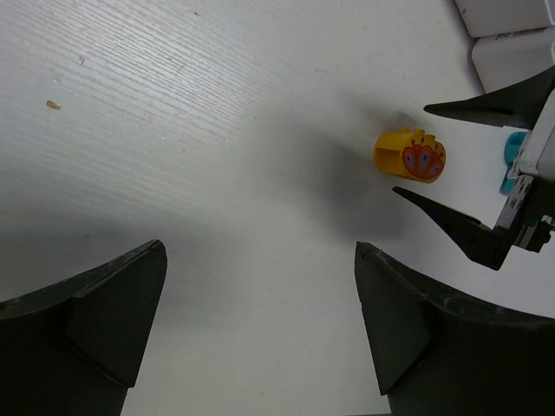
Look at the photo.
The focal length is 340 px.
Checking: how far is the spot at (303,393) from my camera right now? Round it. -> It's roughly 35 cm from the lens.
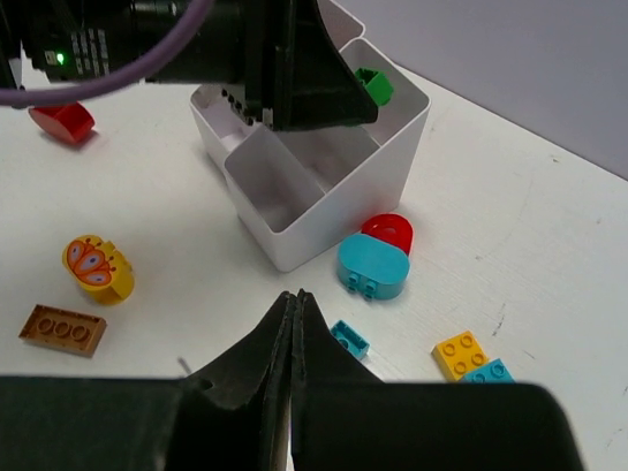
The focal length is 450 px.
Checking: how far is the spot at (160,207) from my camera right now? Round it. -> It's roughly 46 cm from the lens.
